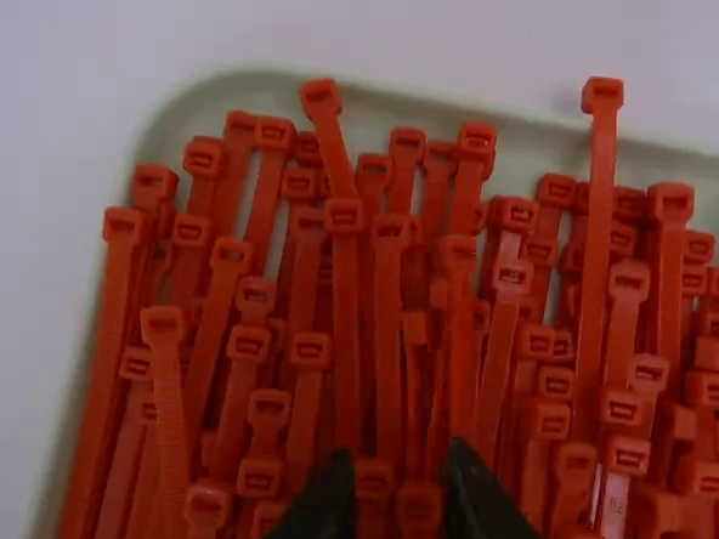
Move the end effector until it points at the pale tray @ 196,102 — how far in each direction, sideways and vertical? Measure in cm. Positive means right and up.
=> -5, +6
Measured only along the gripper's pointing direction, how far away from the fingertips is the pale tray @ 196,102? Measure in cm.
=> 6
